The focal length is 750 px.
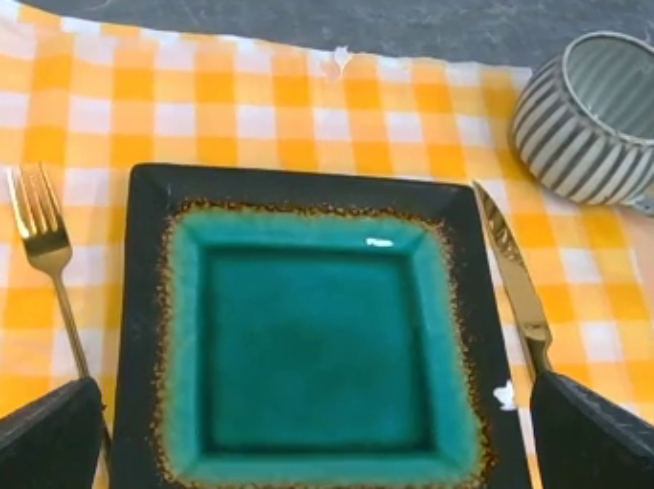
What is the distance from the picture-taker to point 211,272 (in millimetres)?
410

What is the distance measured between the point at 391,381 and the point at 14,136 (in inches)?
10.18

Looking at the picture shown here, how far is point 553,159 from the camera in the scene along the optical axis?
0.468 meters

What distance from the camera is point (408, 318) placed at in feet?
1.377

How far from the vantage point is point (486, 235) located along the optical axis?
0.472m

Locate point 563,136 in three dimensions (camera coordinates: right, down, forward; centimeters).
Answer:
(14.1, -6.4, 45.5)

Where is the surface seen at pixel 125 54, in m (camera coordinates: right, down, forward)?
(-0.130, -0.121, 0.490)

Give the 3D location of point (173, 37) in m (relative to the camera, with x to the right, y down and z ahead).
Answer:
(-0.102, -0.136, 0.506)

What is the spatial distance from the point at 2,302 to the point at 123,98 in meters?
0.153

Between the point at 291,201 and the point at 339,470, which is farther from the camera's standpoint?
the point at 291,201

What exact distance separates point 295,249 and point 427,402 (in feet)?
0.370

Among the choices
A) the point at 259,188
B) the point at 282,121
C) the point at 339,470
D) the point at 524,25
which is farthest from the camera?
the point at 524,25

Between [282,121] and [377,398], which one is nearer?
[377,398]

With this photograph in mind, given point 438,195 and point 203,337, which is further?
point 438,195

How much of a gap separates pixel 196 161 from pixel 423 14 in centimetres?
22.4

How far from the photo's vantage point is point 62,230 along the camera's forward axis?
41.8 centimetres

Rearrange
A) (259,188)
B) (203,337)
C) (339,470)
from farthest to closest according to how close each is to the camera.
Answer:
(259,188) → (203,337) → (339,470)

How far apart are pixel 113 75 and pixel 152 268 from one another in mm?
150

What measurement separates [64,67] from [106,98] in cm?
3.4

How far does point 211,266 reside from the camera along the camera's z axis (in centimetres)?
41.2

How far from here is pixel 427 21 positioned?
0.568 m

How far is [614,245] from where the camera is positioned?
0.488m

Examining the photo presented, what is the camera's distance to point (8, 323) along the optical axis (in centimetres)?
38.2
